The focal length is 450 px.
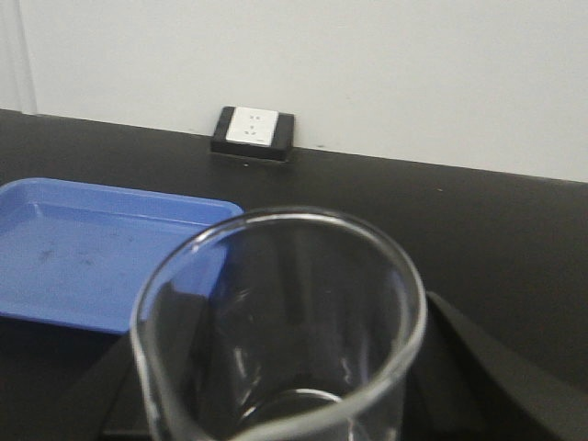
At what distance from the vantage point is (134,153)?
0.84m

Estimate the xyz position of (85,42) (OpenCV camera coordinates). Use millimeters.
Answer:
(-416, -328, 919)

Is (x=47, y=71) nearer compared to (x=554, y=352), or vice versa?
(x=554, y=352)

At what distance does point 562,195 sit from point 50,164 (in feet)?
2.87

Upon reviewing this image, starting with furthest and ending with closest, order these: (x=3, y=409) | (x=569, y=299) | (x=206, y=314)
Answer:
1. (x=569, y=299)
2. (x=3, y=409)
3. (x=206, y=314)

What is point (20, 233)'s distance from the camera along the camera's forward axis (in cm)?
57.0

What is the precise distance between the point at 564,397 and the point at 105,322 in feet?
1.31

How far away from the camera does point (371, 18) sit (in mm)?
807

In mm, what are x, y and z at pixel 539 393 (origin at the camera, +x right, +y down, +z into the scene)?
(38, 29, 72)

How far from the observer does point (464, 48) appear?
2.632ft

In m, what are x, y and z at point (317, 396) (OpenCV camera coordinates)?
(0.006, 0.051, 0.122)

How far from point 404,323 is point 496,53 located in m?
0.83

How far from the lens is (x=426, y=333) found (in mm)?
97

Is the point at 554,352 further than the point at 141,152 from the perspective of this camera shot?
No

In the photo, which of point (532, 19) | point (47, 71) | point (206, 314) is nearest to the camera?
point (206, 314)

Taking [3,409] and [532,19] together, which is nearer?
[3,409]

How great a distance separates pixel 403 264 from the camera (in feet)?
0.34

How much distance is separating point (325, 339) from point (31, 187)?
0.64m

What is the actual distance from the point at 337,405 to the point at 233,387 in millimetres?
50

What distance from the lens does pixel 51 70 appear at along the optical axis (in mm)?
958

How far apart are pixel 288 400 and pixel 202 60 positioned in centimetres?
86.2

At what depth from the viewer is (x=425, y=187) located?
0.79m

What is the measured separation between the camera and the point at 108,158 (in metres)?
0.81
